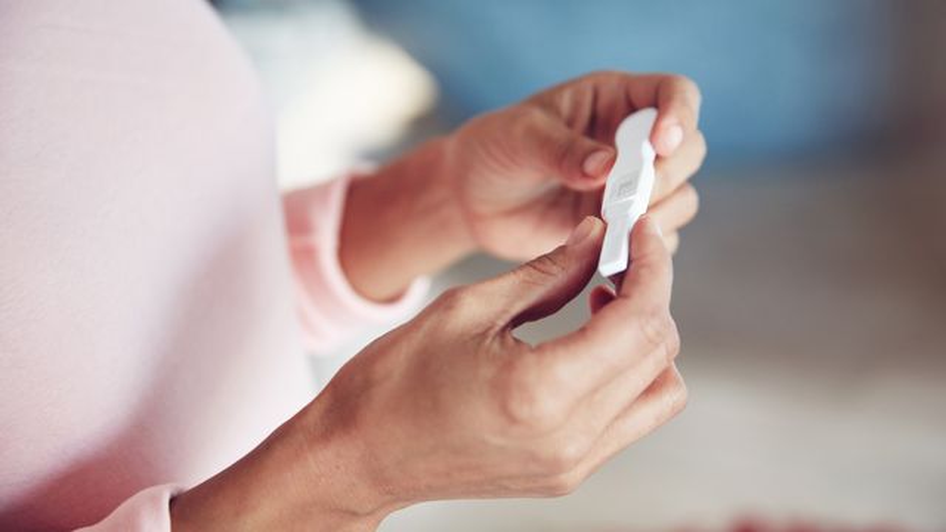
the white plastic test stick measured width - 0.02 m
